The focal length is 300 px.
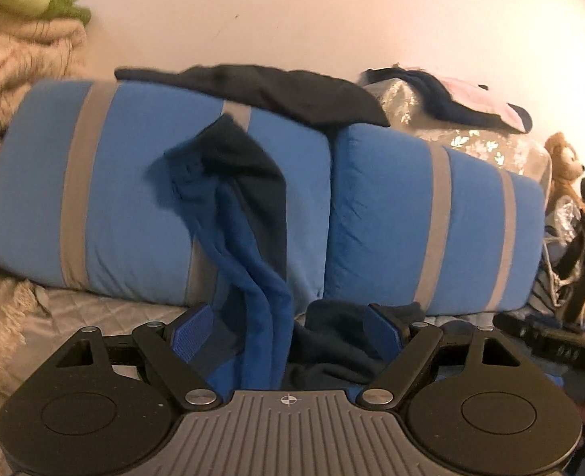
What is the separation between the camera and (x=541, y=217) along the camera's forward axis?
20.42 inches

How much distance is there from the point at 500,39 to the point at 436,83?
579 millimetres

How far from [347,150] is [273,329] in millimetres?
288

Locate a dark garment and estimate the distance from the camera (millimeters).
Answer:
[283, 88], 447 millimeters

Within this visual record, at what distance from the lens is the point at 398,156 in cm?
44.6

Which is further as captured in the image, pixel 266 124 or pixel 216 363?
pixel 266 124

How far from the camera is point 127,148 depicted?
1.079 feet

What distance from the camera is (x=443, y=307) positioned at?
49.1 centimetres

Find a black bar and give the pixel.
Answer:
(552, 341)

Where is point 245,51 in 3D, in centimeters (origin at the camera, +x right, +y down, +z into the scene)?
(-10.9, -43.1, 58.6)

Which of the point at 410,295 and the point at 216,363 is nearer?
the point at 216,363

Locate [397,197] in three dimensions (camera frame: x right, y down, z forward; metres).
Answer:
(0.164, -0.064, 0.444)

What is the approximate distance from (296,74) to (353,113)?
141mm

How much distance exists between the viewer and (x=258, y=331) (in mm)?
313

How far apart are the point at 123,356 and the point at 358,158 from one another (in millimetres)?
424

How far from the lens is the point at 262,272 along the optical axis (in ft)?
1.220

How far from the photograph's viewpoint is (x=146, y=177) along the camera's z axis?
341 mm

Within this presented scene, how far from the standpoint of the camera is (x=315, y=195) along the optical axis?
1.429 ft

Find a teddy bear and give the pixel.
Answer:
(563, 165)

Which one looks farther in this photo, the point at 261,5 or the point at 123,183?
the point at 261,5
